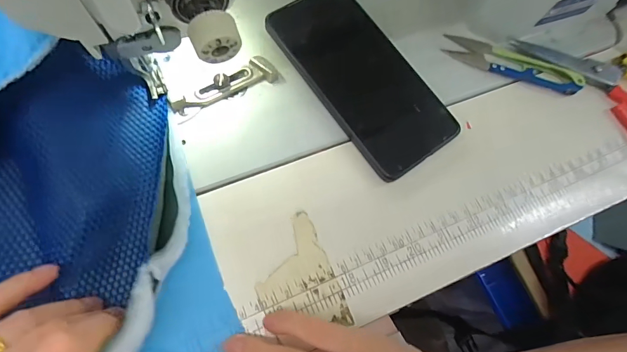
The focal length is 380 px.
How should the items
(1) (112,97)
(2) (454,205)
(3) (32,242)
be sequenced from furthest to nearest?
1. (2) (454,205)
2. (1) (112,97)
3. (3) (32,242)

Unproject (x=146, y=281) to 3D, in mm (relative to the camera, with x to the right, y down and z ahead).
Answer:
(-85, 53, 190)

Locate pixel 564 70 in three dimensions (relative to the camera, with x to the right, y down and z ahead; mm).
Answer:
(215, -90, 322)

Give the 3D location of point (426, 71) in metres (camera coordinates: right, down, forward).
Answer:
(0.090, -0.084, 0.301)

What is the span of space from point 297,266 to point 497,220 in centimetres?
15.3

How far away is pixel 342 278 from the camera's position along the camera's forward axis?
25.2 centimetres

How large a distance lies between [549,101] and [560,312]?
322 mm

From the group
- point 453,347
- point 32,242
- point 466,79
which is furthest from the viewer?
point 453,347

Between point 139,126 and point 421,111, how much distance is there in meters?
0.204

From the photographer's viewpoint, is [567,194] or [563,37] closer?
[567,194]

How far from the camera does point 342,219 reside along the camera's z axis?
266mm

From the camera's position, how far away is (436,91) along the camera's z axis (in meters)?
0.294

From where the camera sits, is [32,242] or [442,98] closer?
[32,242]

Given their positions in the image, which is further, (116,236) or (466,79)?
(466,79)

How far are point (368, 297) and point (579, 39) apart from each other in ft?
1.411

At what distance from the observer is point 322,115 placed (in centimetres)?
28.7

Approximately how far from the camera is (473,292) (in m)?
0.649

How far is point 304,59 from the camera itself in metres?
0.292

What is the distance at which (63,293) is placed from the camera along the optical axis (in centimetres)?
22.0

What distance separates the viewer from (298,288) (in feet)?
0.810

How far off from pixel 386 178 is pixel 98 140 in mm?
195

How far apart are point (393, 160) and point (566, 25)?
215mm

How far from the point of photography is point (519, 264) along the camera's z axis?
51.1 centimetres
